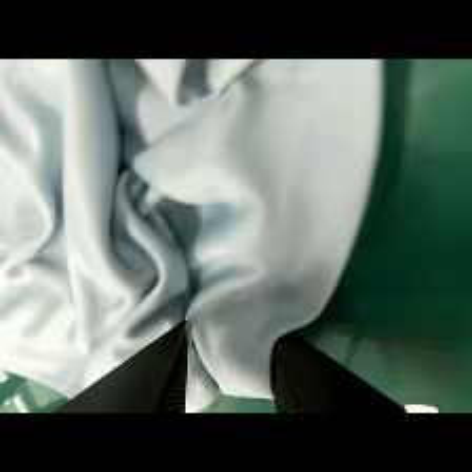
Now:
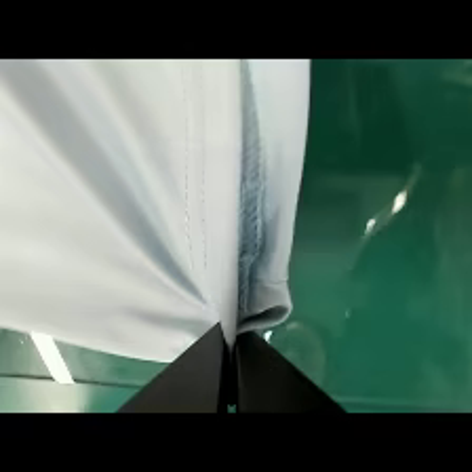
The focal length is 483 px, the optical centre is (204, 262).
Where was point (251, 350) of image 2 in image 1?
on the gripper
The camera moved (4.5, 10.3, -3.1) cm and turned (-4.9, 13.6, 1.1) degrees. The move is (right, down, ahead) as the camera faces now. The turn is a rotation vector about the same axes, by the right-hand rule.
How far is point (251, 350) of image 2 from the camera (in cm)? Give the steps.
In image 1: it moves with the camera, so can't triangulate
Depth by eye ≈ 13.7 cm
